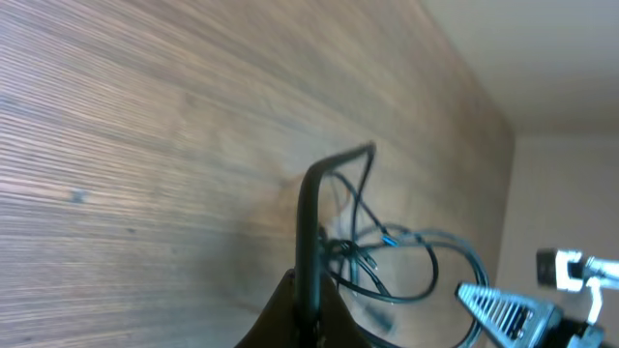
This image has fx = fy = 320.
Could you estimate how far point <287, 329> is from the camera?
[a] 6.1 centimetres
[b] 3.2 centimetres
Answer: [a]
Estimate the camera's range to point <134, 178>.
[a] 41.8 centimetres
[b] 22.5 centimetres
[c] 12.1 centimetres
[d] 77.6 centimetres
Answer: [b]
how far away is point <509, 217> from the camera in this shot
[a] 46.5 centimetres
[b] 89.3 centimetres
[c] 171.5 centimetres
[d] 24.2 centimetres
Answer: [b]
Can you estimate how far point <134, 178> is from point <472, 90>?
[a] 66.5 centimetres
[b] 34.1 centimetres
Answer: [a]
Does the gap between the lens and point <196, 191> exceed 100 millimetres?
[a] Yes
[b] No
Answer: [a]
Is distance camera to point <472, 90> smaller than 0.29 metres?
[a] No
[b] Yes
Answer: [a]
